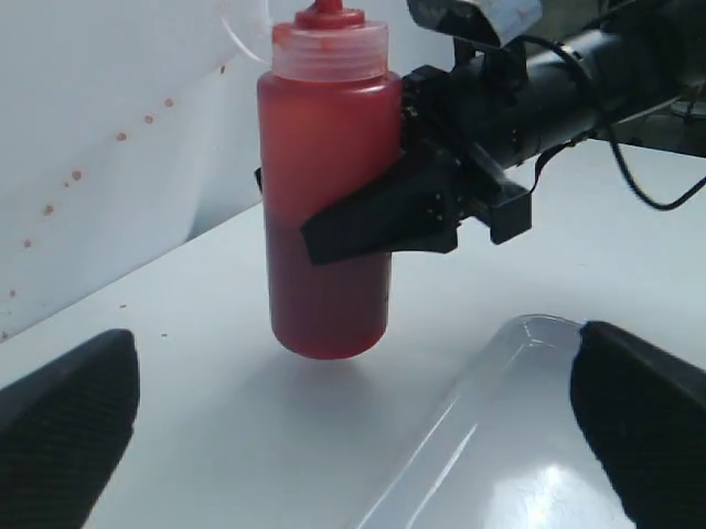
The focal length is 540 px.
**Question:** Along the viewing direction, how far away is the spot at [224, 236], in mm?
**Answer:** 481 millimetres or so.

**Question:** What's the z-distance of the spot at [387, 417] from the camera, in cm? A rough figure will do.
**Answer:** Its depth is about 30 centimetres.

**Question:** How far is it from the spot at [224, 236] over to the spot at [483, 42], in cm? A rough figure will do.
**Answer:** Around 30 centimetres, point to point.

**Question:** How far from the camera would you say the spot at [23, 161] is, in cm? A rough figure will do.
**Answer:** About 33 centimetres.

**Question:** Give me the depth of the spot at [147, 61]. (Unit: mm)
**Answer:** The spot at [147, 61] sits about 373 millimetres away.

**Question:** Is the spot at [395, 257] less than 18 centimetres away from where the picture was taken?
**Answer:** no

